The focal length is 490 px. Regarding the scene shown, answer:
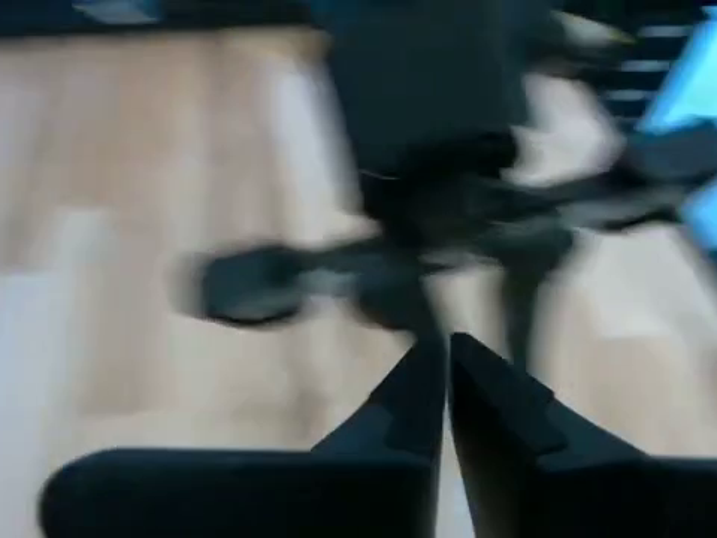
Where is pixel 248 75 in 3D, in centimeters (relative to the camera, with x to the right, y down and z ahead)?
(-9.9, -17.6, 44.7)

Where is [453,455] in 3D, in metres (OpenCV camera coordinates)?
(0.051, 0.099, 0.253)

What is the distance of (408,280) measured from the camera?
0.492 feet

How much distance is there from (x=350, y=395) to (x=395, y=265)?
137mm

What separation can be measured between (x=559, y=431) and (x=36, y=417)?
29.2 centimetres

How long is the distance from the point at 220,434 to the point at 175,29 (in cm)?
41.0

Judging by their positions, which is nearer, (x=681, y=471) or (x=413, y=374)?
(x=681, y=471)

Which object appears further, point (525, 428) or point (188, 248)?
point (188, 248)

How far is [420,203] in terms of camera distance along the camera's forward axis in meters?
0.15

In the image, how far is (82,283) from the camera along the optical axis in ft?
1.04

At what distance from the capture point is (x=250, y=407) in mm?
269

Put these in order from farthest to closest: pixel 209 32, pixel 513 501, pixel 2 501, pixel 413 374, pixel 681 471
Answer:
1. pixel 209 32
2. pixel 2 501
3. pixel 413 374
4. pixel 513 501
5. pixel 681 471

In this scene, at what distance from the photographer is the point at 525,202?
0.509ft

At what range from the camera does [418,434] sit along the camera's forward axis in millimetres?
62

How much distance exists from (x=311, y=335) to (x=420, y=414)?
0.23m

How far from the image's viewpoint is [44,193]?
361mm

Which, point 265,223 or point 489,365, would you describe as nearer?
point 489,365

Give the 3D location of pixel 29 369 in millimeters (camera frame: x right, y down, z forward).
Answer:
(-187, 57, 283)

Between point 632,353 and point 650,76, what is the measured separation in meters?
0.48

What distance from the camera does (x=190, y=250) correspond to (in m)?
0.33

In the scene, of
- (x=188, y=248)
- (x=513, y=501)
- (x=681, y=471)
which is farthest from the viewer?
(x=188, y=248)

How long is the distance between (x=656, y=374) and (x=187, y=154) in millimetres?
363

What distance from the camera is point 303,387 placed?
0.904ft
